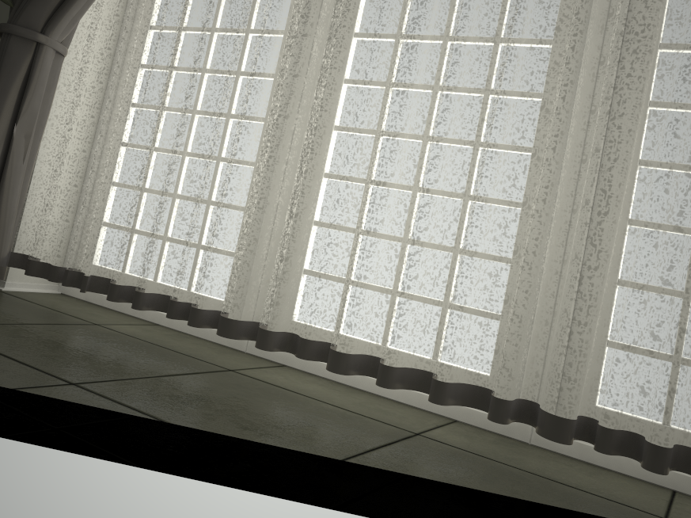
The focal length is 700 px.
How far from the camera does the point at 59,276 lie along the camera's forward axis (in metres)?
2.51

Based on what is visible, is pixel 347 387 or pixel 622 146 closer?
pixel 622 146

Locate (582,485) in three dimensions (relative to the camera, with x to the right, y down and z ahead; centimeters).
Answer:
(55, 52, 168)

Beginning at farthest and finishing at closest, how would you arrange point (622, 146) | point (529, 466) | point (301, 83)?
point (301, 83)
point (529, 466)
point (622, 146)

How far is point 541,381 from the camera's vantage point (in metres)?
1.74

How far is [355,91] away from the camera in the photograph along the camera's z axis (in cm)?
204

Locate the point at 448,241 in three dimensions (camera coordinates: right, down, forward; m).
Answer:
(0.28, -0.05, 1.88)

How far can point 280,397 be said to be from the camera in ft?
6.31

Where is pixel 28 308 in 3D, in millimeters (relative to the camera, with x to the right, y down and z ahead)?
(-1090, 168, 2440)

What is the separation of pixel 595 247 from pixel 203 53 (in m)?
1.38

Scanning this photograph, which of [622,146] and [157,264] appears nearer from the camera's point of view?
[622,146]

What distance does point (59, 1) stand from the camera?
237cm

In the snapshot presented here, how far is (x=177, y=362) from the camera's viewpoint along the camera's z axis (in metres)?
2.09

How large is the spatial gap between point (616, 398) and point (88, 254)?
1773 mm

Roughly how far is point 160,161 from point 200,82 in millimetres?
305

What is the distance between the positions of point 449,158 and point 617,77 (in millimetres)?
463

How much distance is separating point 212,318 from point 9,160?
0.94 metres

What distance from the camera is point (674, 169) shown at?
5.17 ft

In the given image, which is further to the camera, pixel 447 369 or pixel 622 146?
pixel 447 369

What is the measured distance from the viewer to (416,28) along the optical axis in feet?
6.14

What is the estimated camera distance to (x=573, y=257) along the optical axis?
5.41ft

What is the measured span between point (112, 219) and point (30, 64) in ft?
2.05

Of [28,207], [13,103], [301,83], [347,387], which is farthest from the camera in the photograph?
[28,207]
